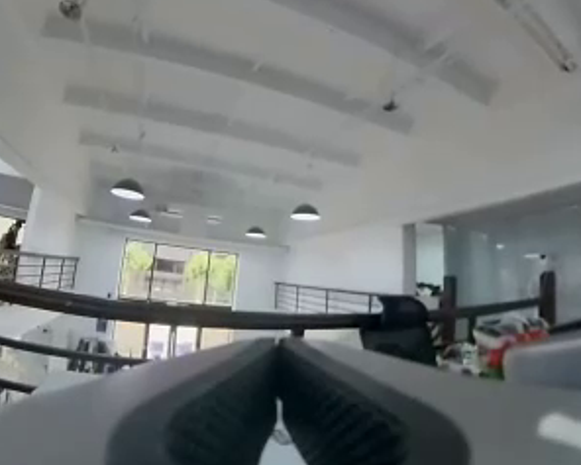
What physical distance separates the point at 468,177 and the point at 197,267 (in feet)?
20.480

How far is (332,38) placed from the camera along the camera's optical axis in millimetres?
2819

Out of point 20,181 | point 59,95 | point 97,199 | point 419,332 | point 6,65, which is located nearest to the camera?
point 419,332

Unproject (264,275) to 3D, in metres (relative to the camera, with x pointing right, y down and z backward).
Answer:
(-0.685, 1.143, -7.749)

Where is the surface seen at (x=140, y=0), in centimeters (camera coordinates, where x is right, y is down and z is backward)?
(-152.9, -235.0, -224.5)

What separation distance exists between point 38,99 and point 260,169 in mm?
4354

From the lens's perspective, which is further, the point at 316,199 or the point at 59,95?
the point at 316,199

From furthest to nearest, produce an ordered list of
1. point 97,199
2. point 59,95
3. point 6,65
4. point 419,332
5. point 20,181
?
point 97,199
point 20,181
point 59,95
point 6,65
point 419,332

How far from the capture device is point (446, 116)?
13.374 ft

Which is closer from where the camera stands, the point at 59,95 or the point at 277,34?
the point at 277,34

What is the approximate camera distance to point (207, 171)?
20.551 ft

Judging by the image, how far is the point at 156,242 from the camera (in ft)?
22.743

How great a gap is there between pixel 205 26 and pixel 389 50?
2031mm

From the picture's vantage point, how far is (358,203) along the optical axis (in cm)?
600.9

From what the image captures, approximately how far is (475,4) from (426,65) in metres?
0.897

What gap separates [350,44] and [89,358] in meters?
3.551

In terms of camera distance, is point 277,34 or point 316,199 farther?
point 316,199

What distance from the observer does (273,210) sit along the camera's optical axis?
25.879 feet

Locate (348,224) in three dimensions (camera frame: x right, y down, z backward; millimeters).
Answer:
(1212, -153, -6162)

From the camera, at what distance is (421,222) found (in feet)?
16.385

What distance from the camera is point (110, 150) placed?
5.164 metres

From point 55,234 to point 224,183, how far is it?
13.020 ft

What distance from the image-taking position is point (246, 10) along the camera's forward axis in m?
2.471
